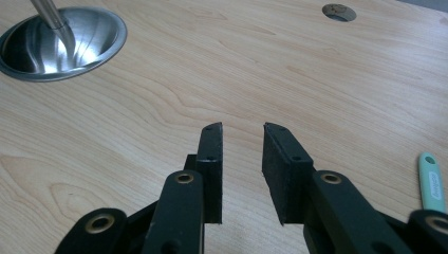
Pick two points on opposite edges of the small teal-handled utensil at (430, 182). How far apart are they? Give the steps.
Physical size ≈ 1.6 cm
Edges: (420, 184), (441, 181)
Size in pixels = sqrt((441 - 420)^2 + (184 - 181)^2) = 21 px
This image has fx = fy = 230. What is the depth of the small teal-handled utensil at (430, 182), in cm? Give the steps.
Distance = focal length * physical size / size in pixels = 230 * 1.6 / 21 = 17.5 cm
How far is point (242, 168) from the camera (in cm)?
19.0
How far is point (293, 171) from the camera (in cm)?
7.3
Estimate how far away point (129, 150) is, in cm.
19.7
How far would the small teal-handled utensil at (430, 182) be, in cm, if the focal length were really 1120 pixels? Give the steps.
Distance = focal length * physical size / size in pixels = 1120 * 1.6 / 21 = 85.3 cm
